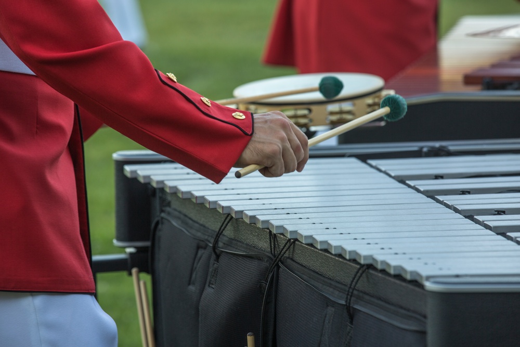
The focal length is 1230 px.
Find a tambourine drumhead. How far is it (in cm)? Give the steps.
Pixel: (311, 80)
Edges: (233, 92), (384, 84)
Span in the image = sqrt((384 - 233)^2 + (92 - 84)^2) = 151 px
Actual span ≈ 26.7 cm
Distance = focal length * actual span / span in the image = 1230 * 26.7 / 151 = 217.5 cm
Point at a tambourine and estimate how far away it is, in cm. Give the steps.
Pixel: (314, 102)
Edges: (236, 97), (393, 92)
Span in the image = sqrt((393 - 236)^2 + (97 - 92)^2) = 157 px
Actual span ≈ 26.5 cm
Distance = focal length * actual span / span in the image = 1230 * 26.5 / 157 = 207.6 cm
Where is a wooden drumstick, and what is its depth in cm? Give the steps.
Pixel: (386, 110)
Edges: (236, 175), (404, 102)
Span in the image = sqrt((404 - 236)^2 + (175 - 102)^2) = 183 px
Actual span ≈ 26.6 cm
Distance = focal length * actual span / span in the image = 1230 * 26.6 / 183 = 178.8 cm
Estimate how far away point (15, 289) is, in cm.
151.0
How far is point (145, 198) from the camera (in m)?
2.038
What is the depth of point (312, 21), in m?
2.925
